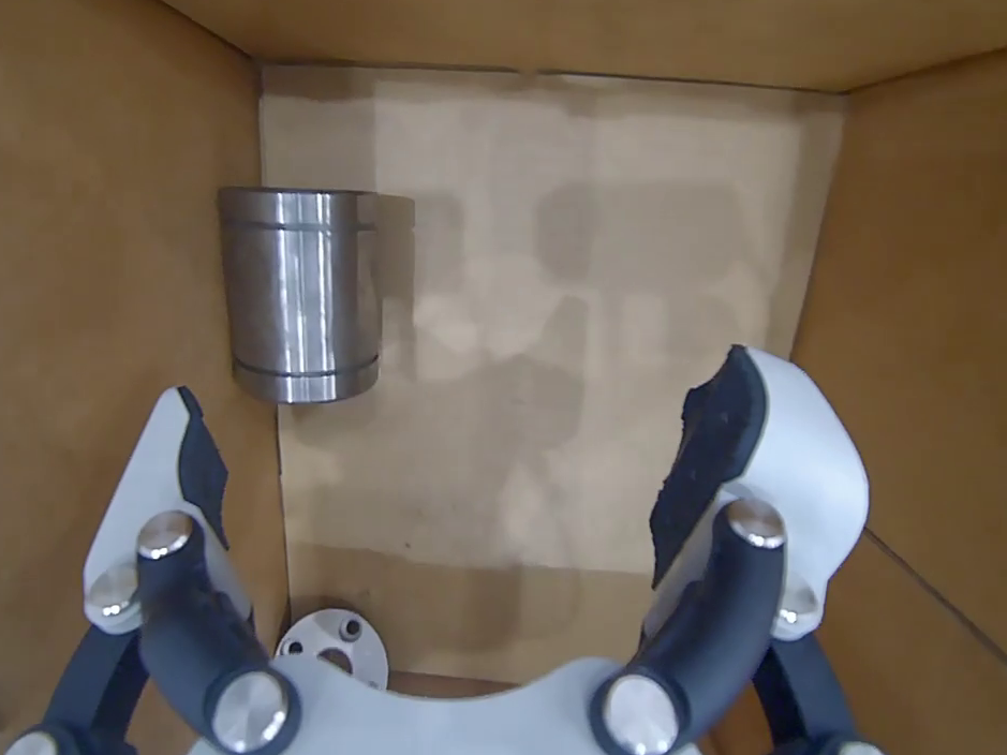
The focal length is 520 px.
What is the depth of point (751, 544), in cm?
7.0
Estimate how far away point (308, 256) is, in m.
0.161
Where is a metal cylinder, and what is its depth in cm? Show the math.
Location: (299, 252)
Opposite edges: (298, 188), (305, 403)
Size in the image = sqrt((305 - 298)^2 + (403 - 188)^2) = 215 px
Real size: about 6.9 cm
Depth = focal length * real size / size in the image = 520 * 6.9 / 215 = 16.7 cm
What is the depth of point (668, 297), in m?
0.200
